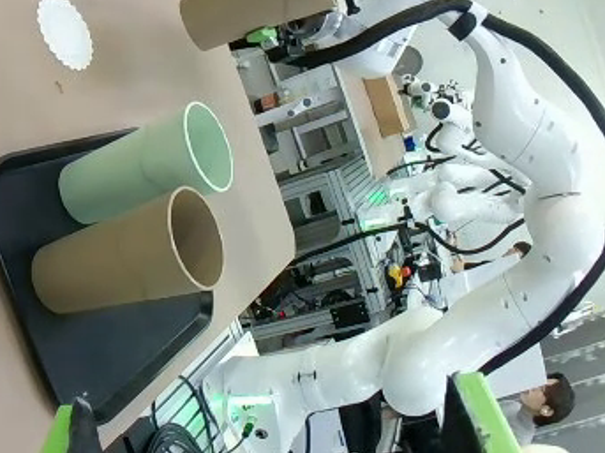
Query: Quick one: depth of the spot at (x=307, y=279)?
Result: 309.0 cm
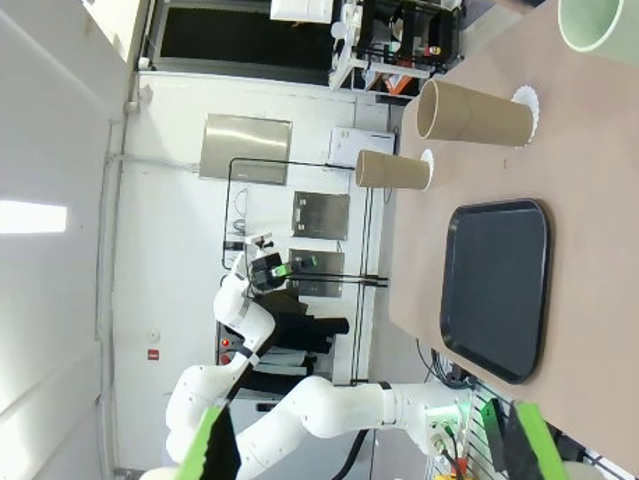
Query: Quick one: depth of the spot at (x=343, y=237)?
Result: 475.5 cm
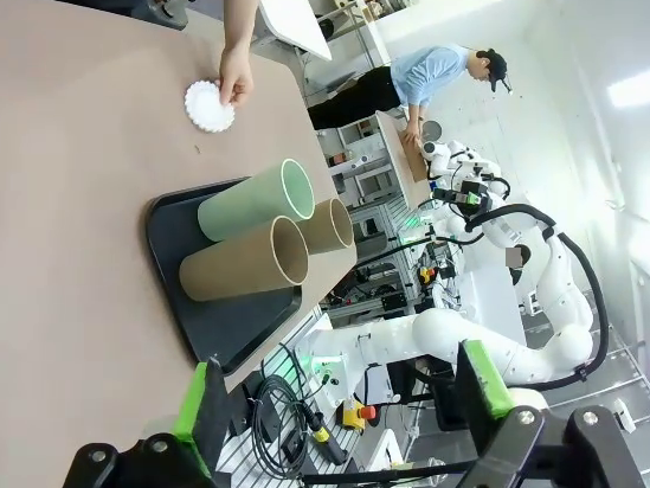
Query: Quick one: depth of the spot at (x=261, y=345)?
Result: 66.3 cm
